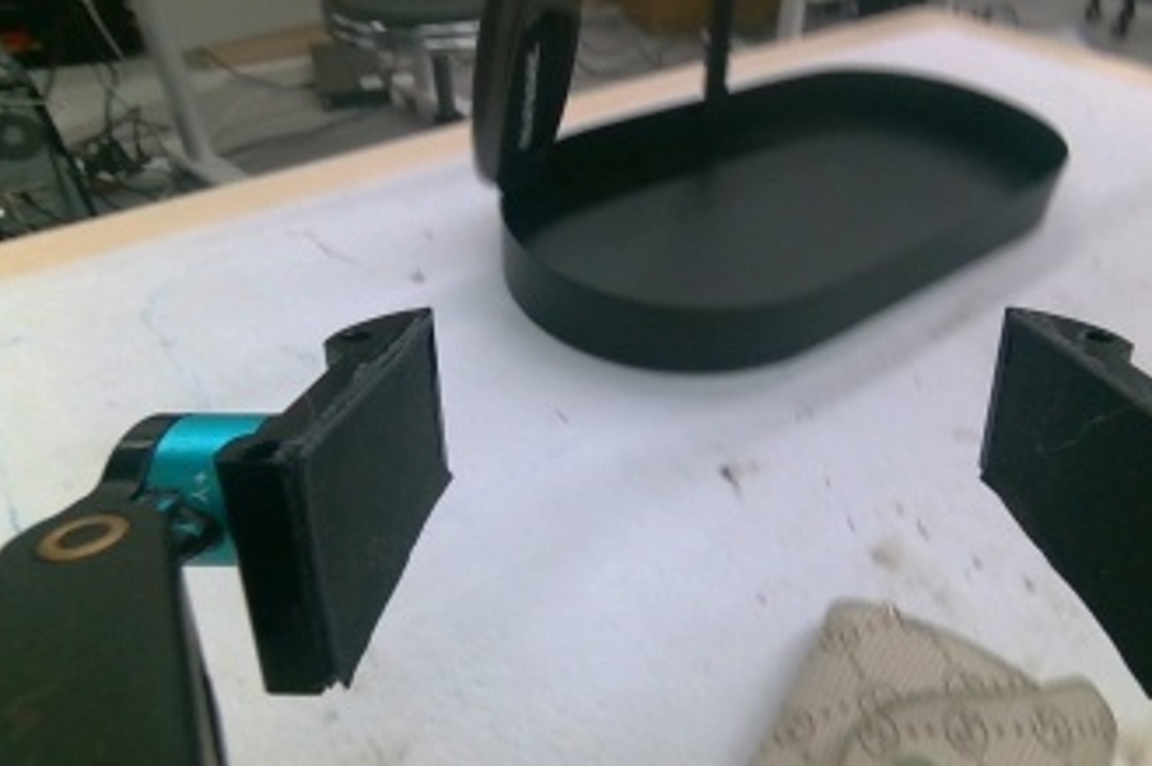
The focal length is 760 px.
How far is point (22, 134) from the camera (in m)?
1.236
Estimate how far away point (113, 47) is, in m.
2.080
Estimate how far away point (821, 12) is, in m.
2.613
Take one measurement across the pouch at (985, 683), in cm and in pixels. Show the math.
True size ≈ 7.3 cm
Endpoints: (793, 683), (1090, 683)
Size in the image = 1090 - 793 = 297 px
